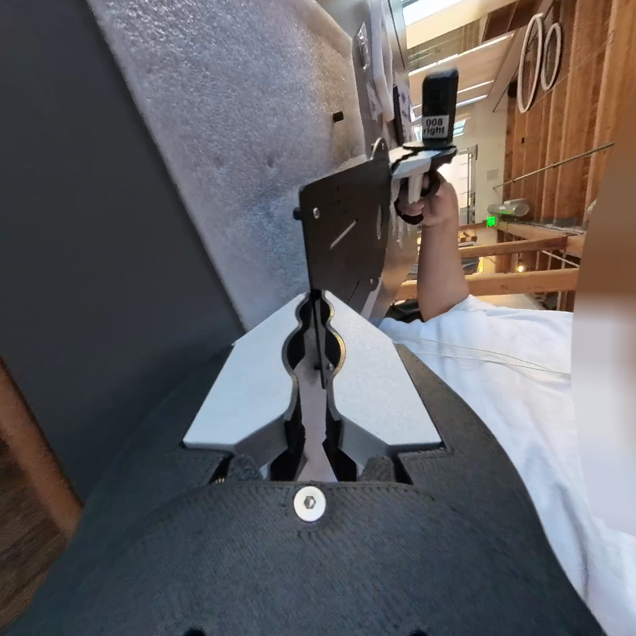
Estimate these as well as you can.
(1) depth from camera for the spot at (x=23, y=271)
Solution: 6.1 centimeters.
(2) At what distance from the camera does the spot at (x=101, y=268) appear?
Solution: About 7.5 centimeters.
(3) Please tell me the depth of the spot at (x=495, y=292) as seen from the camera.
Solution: Somewhere near 270.4 centimeters.
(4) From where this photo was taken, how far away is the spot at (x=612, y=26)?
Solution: Approximately 328.6 centimeters.
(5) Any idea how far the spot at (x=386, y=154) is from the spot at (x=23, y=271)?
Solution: Roughly 32.9 centimeters.
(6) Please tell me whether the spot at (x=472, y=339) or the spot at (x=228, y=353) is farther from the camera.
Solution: The spot at (x=472, y=339) sits farther back.
